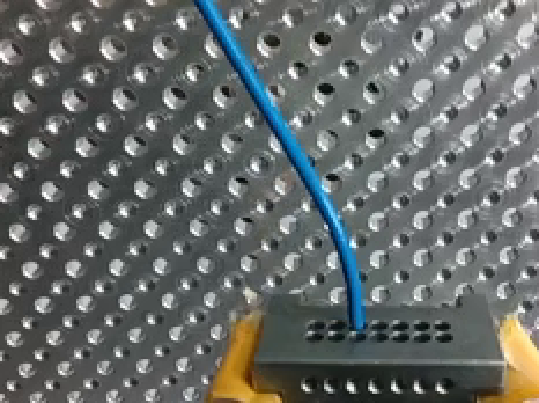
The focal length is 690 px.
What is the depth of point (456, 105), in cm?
28.4
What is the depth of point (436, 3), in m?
0.263
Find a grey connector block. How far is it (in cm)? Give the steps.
Position in the image: (417, 364)
Opposite edges: (257, 354), (500, 354)
Apparent size = 500 - 257 = 243 px
Actual size ≈ 4.0 cm
Distance from the camera = focal length · actual size / apparent size = 690 · 4.0 / 243 = 11.4 cm
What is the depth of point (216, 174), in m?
0.299
